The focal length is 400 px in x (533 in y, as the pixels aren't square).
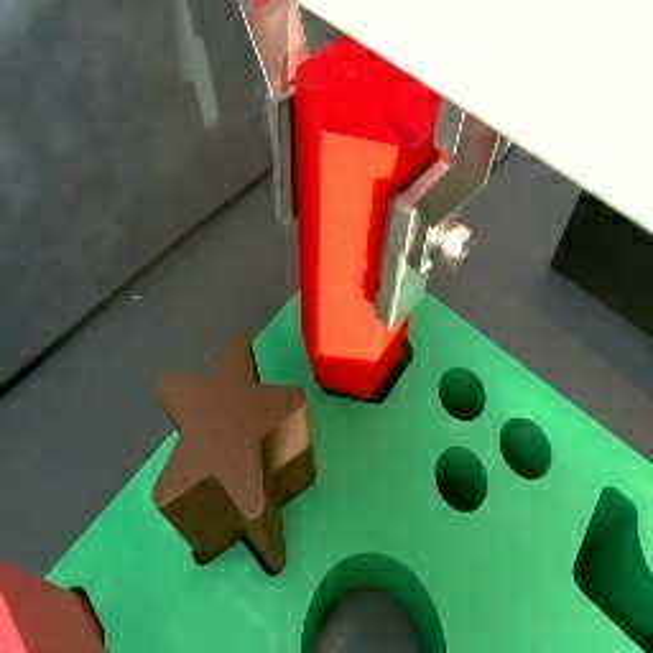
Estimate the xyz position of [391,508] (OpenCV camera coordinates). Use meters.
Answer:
(0.030, 0.056, 0.166)

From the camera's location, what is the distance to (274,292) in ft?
0.950

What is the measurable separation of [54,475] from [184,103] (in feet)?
0.712

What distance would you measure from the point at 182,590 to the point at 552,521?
0.149 metres

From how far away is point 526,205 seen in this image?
1.035ft

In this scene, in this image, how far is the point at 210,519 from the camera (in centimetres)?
14.1

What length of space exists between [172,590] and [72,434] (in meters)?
0.134

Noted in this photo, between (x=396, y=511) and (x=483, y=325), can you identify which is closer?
(x=396, y=511)

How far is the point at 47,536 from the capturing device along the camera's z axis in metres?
0.219

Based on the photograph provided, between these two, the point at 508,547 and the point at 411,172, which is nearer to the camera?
the point at 411,172

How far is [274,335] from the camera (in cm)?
21.0

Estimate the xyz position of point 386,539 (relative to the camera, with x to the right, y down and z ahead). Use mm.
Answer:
(27, 64, 161)

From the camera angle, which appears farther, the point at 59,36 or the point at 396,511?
the point at 59,36

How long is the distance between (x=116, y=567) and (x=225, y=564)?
46mm

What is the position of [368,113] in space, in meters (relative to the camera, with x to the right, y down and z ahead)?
(0.015, -0.048, 0.118)

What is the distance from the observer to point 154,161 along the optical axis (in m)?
0.300

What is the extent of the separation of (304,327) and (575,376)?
18.1cm

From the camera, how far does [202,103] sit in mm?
315

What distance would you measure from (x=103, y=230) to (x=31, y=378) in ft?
0.294

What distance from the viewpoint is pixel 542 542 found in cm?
15.6

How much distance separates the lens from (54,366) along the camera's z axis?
10.71 inches

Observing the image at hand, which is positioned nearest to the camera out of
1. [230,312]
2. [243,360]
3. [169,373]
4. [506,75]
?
[506,75]

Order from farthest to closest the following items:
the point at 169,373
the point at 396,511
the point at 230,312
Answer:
the point at 230,312, the point at 169,373, the point at 396,511
